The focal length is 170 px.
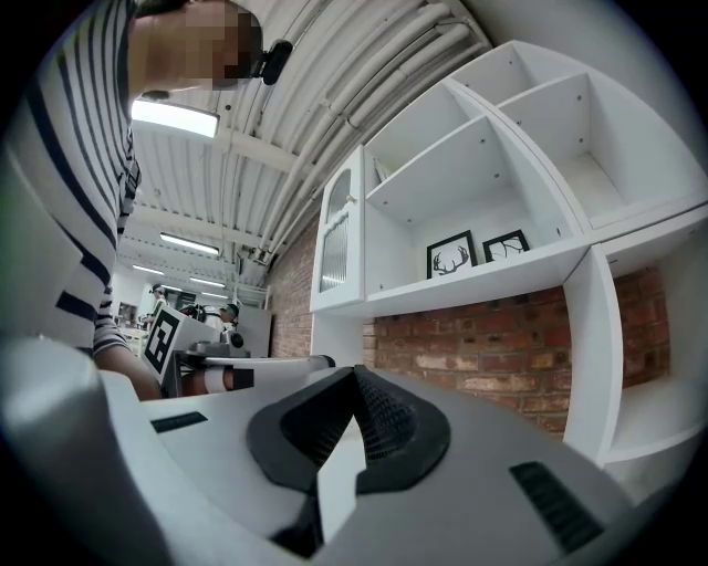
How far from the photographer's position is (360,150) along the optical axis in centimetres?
57.3

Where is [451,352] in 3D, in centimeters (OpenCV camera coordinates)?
(30.6, 22.2, 46.1)

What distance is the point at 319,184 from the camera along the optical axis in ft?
5.00

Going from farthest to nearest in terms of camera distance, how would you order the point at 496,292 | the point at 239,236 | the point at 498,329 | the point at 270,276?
the point at 270,276
the point at 239,236
the point at 498,329
the point at 496,292

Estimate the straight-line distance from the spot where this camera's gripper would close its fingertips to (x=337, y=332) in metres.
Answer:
0.55

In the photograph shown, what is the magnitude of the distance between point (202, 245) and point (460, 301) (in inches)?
144.30

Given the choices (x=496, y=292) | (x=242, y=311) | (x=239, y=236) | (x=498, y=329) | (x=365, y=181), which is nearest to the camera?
(x=496, y=292)

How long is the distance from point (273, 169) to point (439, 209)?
202.3cm

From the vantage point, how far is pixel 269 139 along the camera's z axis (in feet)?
4.24

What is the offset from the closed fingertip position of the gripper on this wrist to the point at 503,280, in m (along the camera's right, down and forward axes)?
(0.259, -0.055, 0.121)

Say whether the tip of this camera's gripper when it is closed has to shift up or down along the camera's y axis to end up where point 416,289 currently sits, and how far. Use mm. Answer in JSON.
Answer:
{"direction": "up", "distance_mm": 39}

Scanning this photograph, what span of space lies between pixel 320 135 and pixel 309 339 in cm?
162.2

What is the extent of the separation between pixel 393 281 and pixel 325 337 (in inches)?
12.92

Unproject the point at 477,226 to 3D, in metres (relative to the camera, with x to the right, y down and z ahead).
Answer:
(0.363, -0.165, 0.418)

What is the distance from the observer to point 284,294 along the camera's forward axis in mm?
2207

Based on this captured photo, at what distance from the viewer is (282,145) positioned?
4.520ft

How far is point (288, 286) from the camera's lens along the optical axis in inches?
85.24

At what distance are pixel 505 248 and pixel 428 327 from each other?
34.5 centimetres

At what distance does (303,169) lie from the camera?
4.699 feet

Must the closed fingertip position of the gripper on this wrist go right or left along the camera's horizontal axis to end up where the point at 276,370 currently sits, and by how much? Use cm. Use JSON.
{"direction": "left", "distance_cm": 5.0}

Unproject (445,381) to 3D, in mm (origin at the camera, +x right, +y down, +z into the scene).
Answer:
(288, 320, 449)

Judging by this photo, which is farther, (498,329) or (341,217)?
(341,217)

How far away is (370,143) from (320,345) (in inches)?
32.18

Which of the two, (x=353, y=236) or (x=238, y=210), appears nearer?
(x=353, y=236)

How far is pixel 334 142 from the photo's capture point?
42.25 inches

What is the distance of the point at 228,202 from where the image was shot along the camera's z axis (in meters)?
2.09

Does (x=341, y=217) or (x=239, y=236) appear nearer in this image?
(x=341, y=217)
